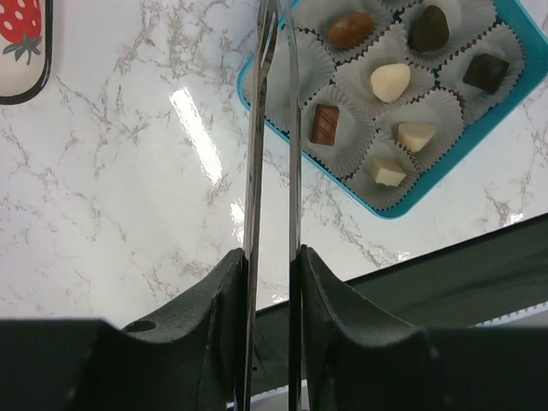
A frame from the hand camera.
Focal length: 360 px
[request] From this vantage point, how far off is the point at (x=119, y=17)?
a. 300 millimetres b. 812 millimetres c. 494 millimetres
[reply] a.
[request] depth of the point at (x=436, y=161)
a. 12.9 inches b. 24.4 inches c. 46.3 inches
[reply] a.
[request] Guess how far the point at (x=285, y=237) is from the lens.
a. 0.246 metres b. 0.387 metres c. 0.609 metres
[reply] b.
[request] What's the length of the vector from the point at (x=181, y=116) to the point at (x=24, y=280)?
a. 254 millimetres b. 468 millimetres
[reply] a.
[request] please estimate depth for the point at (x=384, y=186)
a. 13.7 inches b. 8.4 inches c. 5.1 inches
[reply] a.
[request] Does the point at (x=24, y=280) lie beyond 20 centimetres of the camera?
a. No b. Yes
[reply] b.
